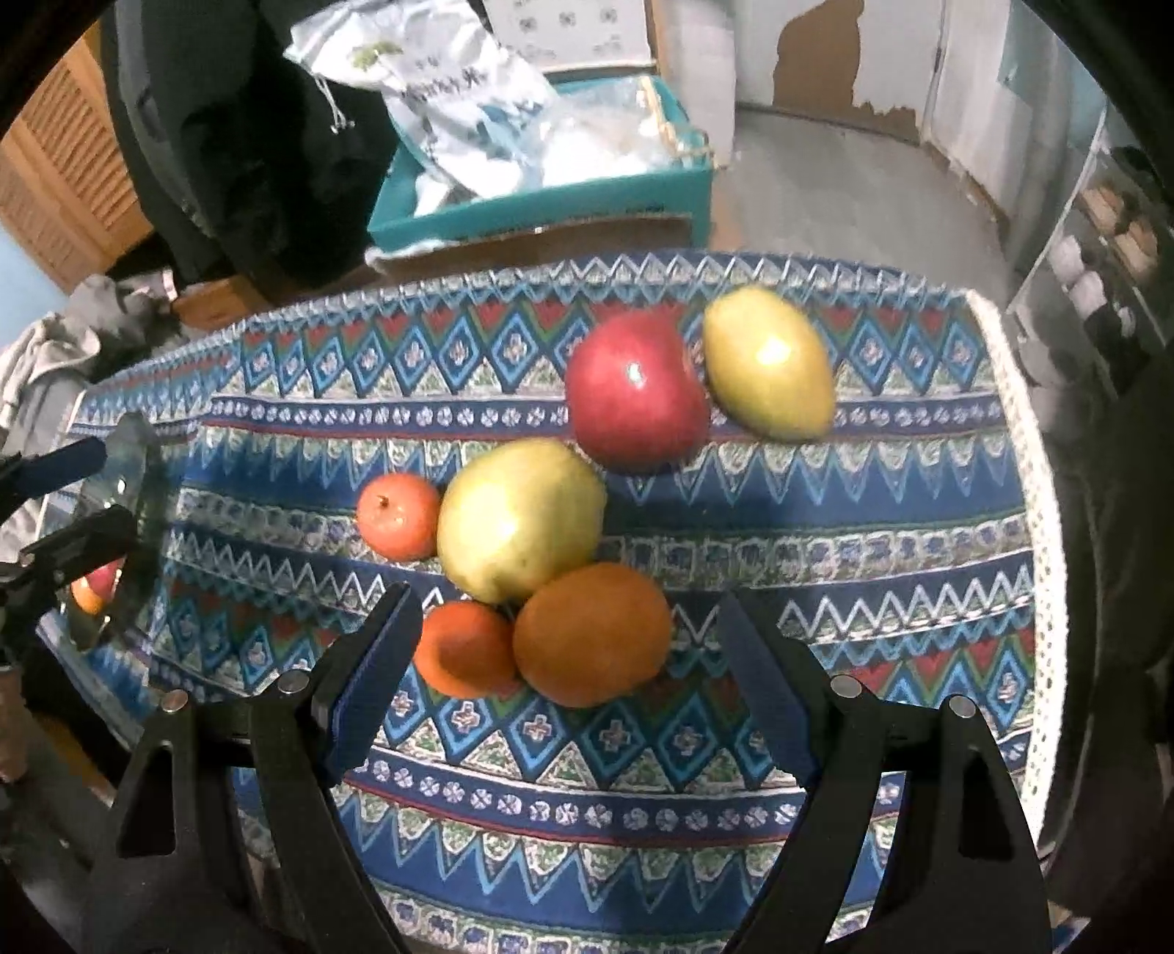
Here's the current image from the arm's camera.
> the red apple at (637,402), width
~5.8 cm.
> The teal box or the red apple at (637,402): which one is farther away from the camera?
The teal box.
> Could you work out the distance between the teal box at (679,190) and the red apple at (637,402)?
~30.2 cm.
